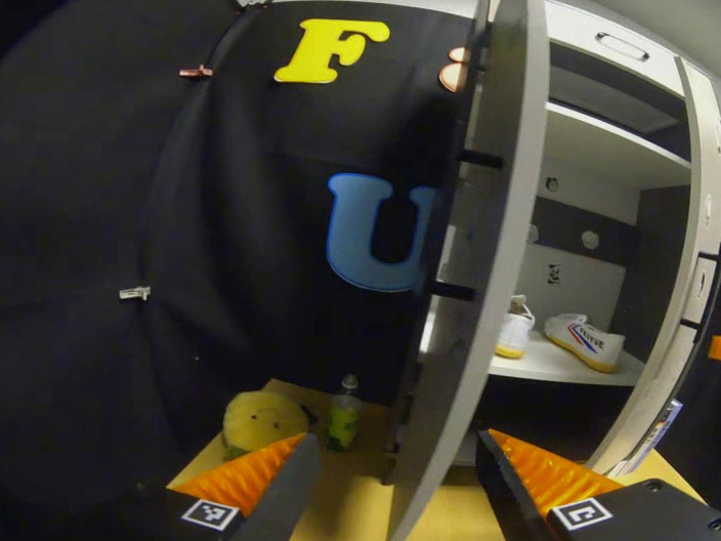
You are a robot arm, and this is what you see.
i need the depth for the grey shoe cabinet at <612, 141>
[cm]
40.4
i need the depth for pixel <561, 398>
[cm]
64.0
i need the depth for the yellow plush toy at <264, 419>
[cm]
52.7
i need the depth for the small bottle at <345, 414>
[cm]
57.8
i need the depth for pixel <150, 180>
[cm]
70.9
